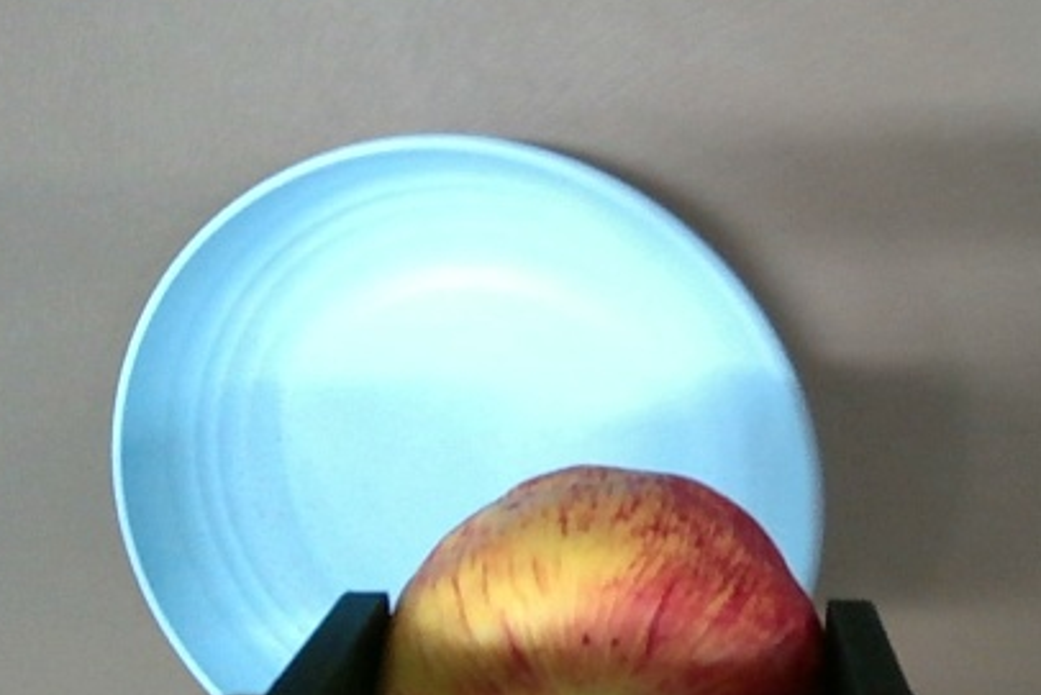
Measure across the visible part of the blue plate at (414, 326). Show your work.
Physical size ~ 18.8 cm
Edges: (113, 455), (770, 329)
Apparent size = sqrt((770 - 113)**2 + (455 - 329)**2) = 669 px
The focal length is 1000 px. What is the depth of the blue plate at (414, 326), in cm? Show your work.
Depth = focal length * physical size / apparent size = 1000 * 18.8 / 669 = 28.1 cm
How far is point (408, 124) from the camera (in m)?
0.280
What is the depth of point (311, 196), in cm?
26.9
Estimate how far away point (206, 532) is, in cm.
29.5
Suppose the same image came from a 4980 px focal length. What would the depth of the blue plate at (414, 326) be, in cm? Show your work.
Depth = focal length * physical size / apparent size = 4980 * 18.8 / 669 = 139.9 cm
